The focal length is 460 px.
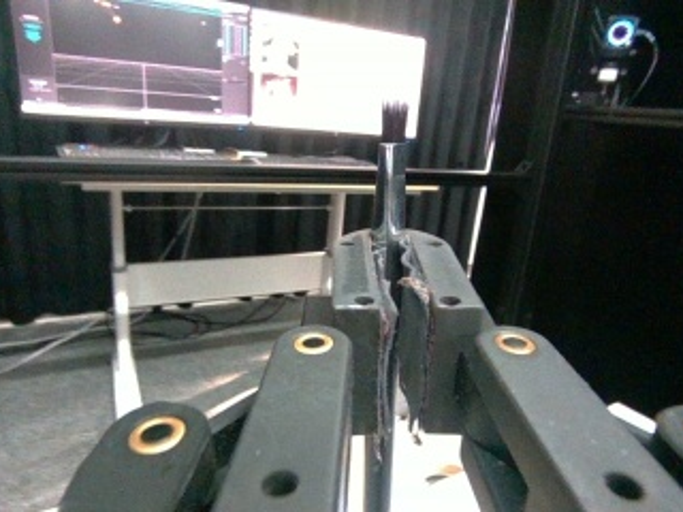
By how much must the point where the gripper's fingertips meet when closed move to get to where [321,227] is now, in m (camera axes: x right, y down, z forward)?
(-0.098, -0.132, 1.897)

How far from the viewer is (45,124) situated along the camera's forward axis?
1503 millimetres

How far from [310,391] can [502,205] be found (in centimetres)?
144.0

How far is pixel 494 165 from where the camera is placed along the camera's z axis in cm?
144.4

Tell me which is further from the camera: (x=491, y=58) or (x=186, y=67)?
(x=491, y=58)

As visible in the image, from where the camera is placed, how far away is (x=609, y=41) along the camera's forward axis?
129.3 centimetres

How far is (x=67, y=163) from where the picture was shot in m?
0.806

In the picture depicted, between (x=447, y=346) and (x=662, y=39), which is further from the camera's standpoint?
(x=662, y=39)

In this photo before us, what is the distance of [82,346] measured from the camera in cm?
167.3

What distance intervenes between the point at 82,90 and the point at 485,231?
4.001ft

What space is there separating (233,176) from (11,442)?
3.073ft

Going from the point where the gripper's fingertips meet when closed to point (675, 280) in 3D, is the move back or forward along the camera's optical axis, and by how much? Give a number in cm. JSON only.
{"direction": "forward", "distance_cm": 102.6}

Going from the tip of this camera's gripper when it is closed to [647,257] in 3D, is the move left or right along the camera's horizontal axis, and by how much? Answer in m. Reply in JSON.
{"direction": "right", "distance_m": 0.789}

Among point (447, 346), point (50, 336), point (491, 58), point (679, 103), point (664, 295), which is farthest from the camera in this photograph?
point (491, 58)

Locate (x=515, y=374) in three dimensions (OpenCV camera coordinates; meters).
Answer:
(0.024, 0.017, 0.065)

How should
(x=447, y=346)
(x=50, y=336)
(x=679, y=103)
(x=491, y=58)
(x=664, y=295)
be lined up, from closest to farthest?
1. (x=447, y=346)
2. (x=664, y=295)
3. (x=679, y=103)
4. (x=50, y=336)
5. (x=491, y=58)

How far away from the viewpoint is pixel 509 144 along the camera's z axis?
4.657 feet

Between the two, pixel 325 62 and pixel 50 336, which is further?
pixel 50 336

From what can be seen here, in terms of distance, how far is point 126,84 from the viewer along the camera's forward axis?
129.0 centimetres

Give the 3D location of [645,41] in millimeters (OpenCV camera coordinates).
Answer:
(882, -622, 1330)

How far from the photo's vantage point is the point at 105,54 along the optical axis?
1.249 metres

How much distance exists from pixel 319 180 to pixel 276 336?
990 millimetres

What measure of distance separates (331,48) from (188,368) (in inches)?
46.44

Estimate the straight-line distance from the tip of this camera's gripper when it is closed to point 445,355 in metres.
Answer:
0.036

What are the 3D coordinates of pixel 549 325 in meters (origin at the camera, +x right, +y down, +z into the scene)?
(0.664, 0.222, 1.473)

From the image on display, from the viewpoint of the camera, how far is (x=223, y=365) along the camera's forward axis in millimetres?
1646

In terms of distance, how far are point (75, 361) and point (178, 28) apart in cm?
112.8
